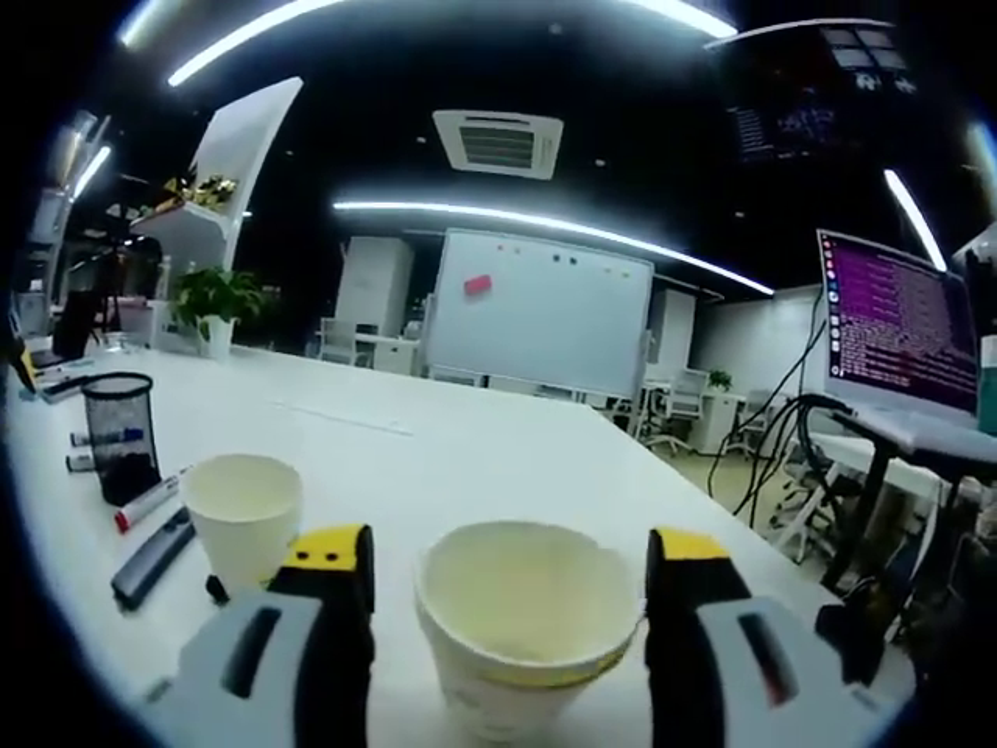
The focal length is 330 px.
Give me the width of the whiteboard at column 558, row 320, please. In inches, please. Probably around 23.3 in.
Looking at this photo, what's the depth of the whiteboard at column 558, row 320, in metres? I'd estimate 1.307 m.
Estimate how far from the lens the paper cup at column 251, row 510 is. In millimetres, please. It's 131 mm away.
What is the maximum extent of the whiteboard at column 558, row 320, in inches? around 34.9 in
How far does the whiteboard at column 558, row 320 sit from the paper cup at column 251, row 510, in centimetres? Roughly 125.8 cm.
